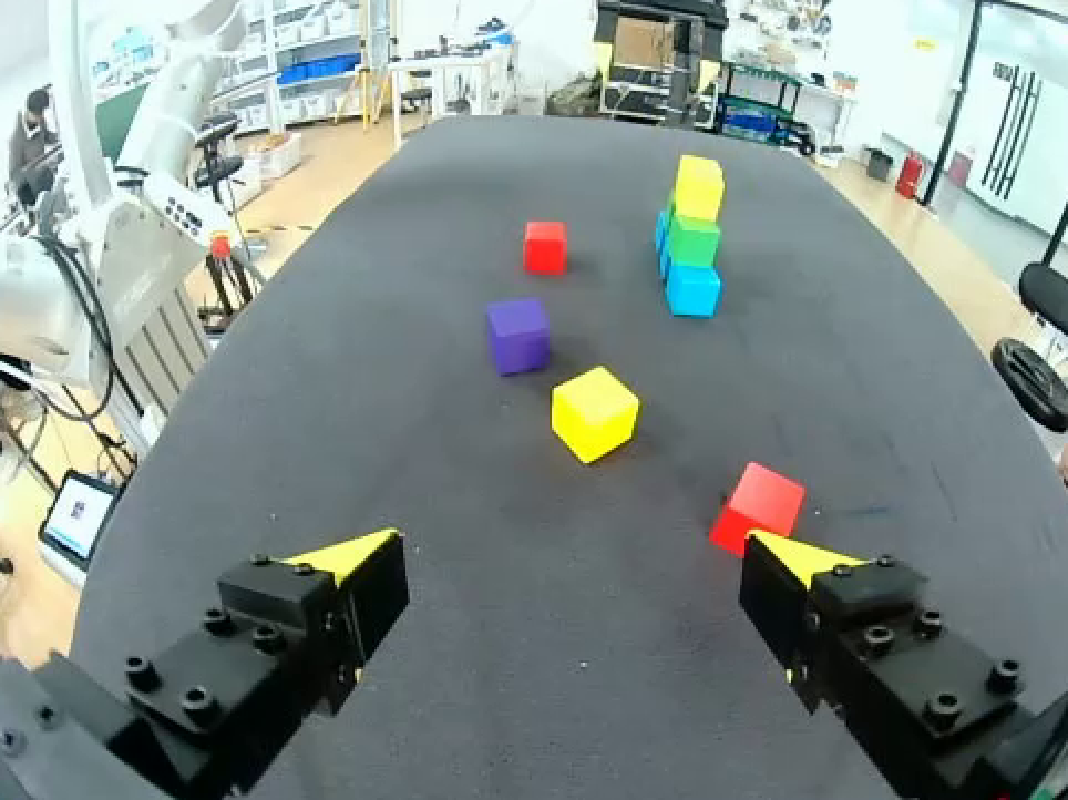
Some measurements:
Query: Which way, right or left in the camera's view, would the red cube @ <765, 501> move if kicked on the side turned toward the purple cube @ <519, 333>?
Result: right
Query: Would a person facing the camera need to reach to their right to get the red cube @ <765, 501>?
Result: no
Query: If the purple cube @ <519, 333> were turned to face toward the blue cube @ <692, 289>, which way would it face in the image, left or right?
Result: right
